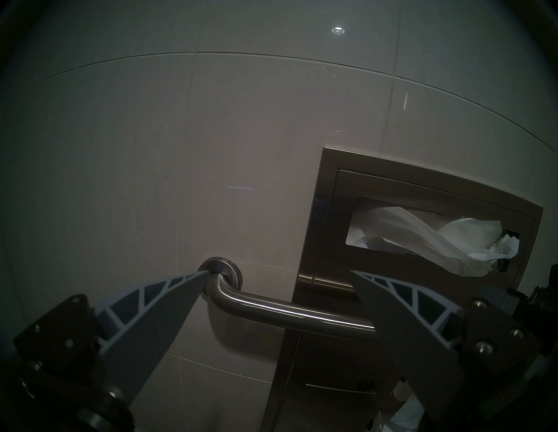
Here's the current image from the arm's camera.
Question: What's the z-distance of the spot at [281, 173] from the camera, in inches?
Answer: 12.4in

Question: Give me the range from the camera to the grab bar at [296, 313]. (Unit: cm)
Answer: 29.6cm

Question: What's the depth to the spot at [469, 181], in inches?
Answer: 10.9in

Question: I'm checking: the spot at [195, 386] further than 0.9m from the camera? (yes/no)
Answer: No

